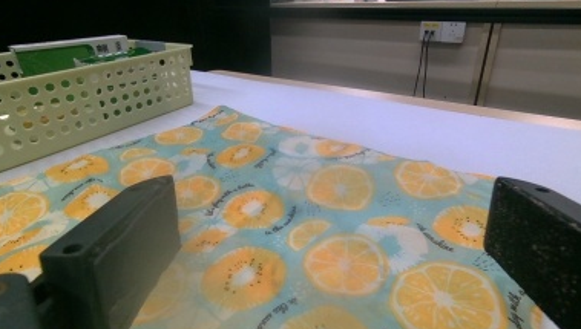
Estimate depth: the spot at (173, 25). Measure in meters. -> approximately 1.037 metres
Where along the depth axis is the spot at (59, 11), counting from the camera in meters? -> approximately 0.774 metres
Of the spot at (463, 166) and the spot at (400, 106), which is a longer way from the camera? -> the spot at (400, 106)
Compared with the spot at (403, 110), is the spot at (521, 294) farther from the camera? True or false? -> false
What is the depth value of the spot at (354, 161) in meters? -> approximately 0.293 metres
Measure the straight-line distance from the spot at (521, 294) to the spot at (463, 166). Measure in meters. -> approximately 0.147 metres
